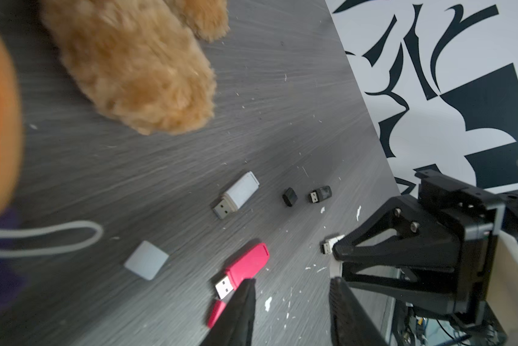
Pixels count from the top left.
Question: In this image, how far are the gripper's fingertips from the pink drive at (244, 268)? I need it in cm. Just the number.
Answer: 8.8

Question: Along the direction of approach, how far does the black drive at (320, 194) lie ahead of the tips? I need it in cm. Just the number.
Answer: 18.1

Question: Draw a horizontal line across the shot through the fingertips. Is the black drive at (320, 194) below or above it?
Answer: above

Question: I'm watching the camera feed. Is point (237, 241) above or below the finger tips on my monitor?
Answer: above

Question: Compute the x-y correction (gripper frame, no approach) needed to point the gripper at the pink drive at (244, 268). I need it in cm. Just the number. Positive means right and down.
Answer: -3.7, 5.5

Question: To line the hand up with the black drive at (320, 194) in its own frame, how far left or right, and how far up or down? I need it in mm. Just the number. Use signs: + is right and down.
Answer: 44, 63

